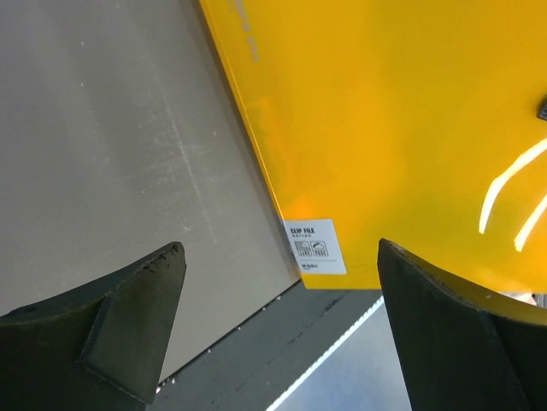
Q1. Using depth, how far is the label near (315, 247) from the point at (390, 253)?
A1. 22.1 cm.

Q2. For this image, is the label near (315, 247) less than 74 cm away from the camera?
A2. Yes.

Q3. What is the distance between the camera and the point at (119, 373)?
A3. 9.0 cm.

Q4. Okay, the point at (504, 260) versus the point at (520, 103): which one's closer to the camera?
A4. The point at (520, 103).

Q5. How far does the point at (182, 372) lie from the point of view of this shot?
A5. 31.3 cm.

